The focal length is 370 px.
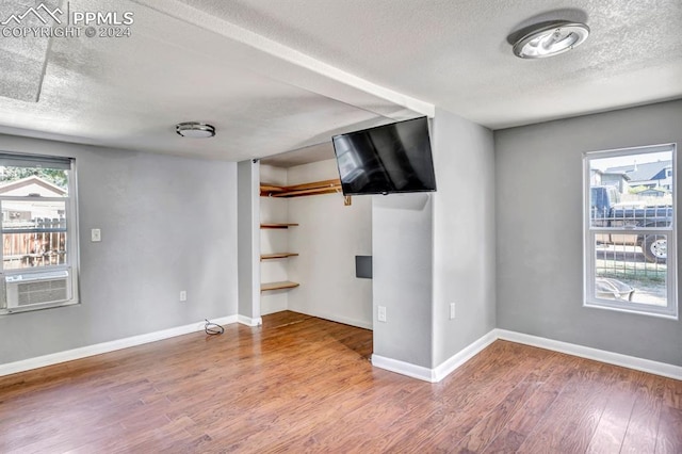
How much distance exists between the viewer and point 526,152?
3.73 m

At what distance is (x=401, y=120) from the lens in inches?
114

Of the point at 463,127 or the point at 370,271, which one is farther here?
the point at 370,271

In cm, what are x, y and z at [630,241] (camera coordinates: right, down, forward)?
(250, 12, 323)

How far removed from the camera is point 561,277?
11.6ft

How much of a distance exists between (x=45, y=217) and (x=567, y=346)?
5199 mm

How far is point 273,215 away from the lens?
5.61 metres

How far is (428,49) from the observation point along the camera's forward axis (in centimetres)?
197

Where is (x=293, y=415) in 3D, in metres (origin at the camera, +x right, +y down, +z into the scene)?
(-0.32, 1.28, 2.54)

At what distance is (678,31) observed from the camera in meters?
1.83

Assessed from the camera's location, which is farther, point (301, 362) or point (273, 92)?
point (301, 362)

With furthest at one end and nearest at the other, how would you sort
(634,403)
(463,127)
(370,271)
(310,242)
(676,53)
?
(310,242) > (370,271) > (463,127) > (634,403) > (676,53)

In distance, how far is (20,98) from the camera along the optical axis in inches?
90.6

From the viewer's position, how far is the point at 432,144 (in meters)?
3.01

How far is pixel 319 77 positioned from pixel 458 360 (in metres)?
2.64

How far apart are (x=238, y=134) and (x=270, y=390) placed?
2279 millimetres

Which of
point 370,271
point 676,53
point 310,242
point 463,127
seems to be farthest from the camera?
point 310,242

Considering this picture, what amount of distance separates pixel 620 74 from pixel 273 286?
14.6 ft

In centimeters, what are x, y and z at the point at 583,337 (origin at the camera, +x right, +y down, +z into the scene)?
(222, 101, 342)

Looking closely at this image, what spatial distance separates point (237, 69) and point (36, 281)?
303 centimetres

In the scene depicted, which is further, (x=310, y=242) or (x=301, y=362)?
(x=310, y=242)

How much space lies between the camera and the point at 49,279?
359 centimetres

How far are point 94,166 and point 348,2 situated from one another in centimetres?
349
